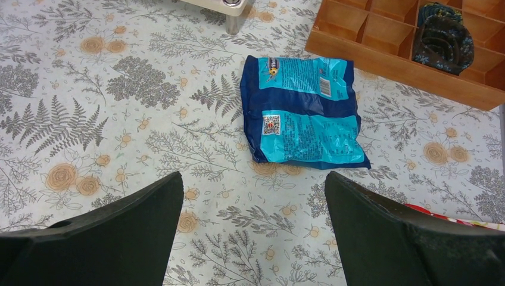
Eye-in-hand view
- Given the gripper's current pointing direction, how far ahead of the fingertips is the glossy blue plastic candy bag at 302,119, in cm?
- approx. 19.2 centimeters
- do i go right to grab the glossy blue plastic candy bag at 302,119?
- yes
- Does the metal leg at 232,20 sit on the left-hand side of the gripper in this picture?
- yes
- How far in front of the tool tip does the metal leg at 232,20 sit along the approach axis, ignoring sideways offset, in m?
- approx. 0.375 meters
